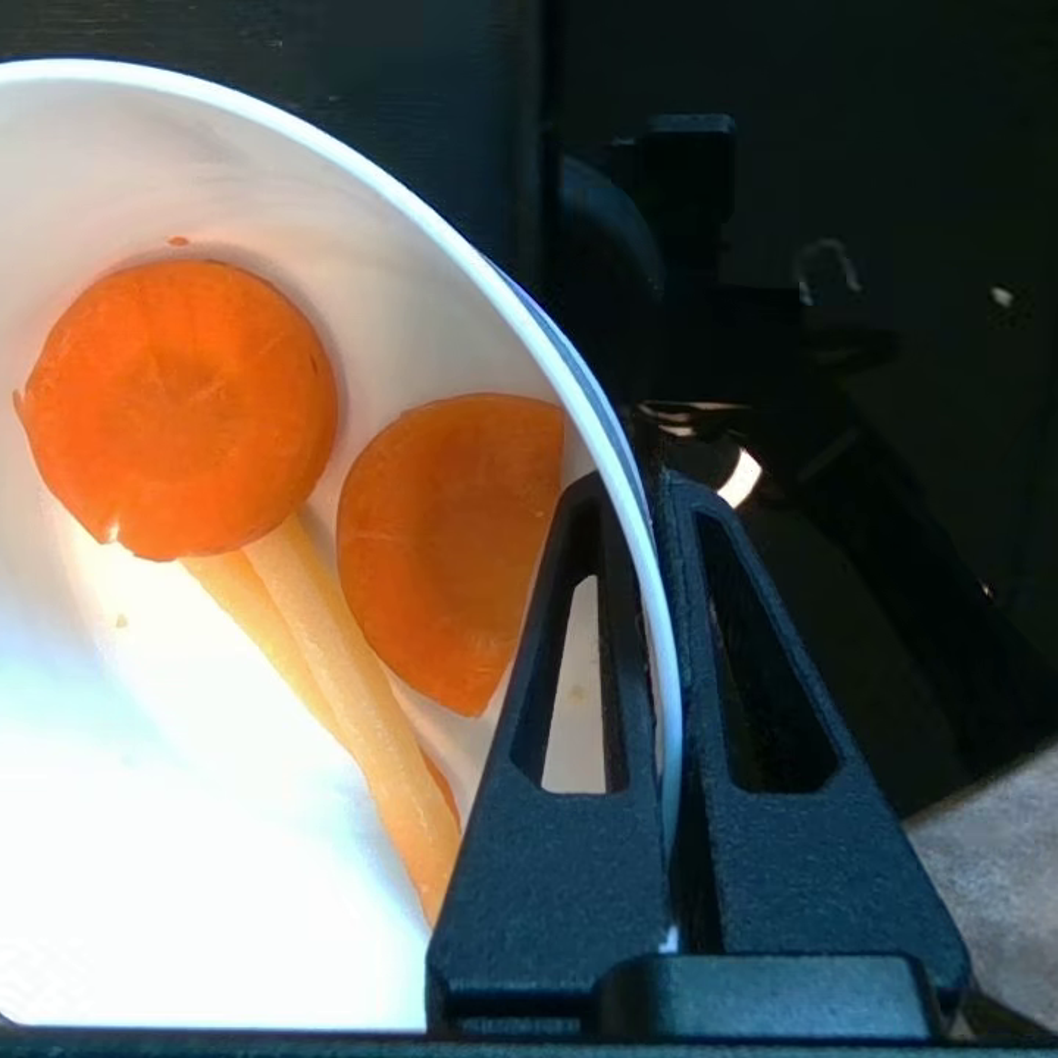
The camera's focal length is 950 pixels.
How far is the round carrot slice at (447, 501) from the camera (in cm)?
14.1
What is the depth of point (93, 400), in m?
0.135
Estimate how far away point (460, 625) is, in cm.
13.8
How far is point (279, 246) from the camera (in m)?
0.133
